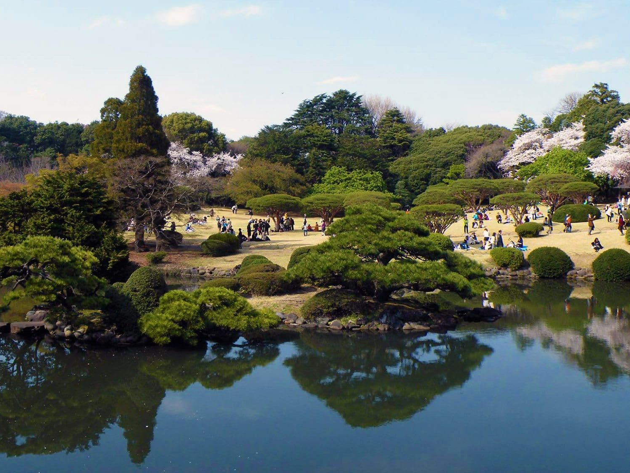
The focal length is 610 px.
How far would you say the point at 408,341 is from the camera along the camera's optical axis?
1583 centimetres

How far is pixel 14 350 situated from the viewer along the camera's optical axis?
14789 millimetres

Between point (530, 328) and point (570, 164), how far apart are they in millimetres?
36241

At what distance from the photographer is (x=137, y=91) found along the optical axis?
32739 mm

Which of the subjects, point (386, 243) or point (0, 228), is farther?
point (0, 228)

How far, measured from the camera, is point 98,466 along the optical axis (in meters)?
8.65

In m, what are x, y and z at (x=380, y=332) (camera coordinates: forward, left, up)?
(16.73, -1.79, -2.63)

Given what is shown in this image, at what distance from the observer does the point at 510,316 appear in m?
19.0

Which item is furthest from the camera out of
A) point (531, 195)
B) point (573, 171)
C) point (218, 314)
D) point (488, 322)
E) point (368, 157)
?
point (368, 157)

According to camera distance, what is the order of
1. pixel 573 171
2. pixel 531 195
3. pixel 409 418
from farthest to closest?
pixel 573 171
pixel 531 195
pixel 409 418

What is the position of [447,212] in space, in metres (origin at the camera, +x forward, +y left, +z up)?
(33.61, -7.34, 1.34)

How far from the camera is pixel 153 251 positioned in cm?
3299

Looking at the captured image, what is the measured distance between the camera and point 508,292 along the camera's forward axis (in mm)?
23734

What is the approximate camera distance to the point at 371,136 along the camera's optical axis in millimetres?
78672

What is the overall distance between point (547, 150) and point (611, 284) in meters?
35.4

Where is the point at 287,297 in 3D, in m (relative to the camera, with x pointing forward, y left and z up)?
(20.46, 0.92, -2.04)

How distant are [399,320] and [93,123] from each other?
57723 mm

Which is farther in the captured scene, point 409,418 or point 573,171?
point 573,171

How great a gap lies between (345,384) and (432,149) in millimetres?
52602

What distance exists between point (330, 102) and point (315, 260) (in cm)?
6061

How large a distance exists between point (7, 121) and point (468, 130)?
49816 mm

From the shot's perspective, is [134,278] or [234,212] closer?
[134,278]

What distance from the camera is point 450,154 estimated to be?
60.9 metres
